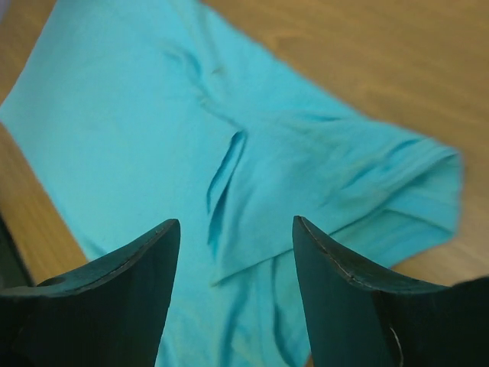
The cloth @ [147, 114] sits 0.272 m from the gripper's fingertips.
